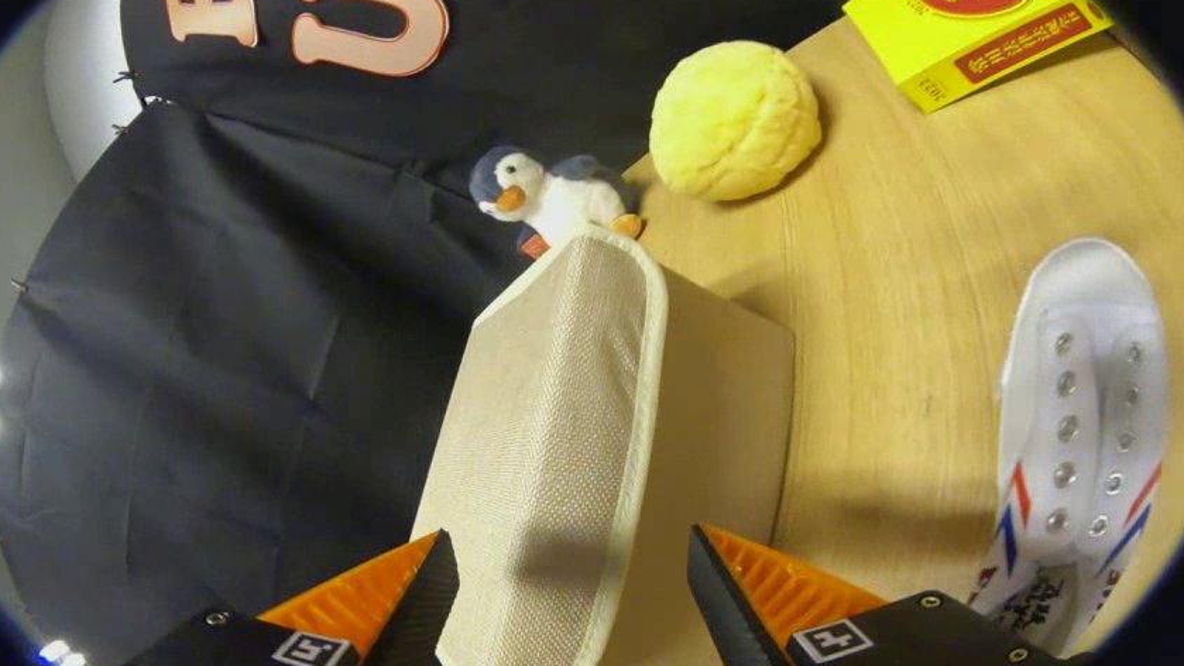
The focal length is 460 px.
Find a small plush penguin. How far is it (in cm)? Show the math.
Position in the image: (568, 196)
Edge pixels: (471, 190), (627, 207)
Span in the image = √((627 − 471)² + (207 − 190)²) = 157 px
Real span ≈ 19.3 cm
Depth = focal length × real span / span in the image = 460 × 19.3 / 157 = 56.5 cm
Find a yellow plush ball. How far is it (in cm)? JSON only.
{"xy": [737, 126], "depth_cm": 29.6}
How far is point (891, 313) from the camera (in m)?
0.228
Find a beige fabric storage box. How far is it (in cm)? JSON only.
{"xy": [617, 415], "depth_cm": 19.4}
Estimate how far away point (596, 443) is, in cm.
18.5
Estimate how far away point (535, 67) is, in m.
0.620
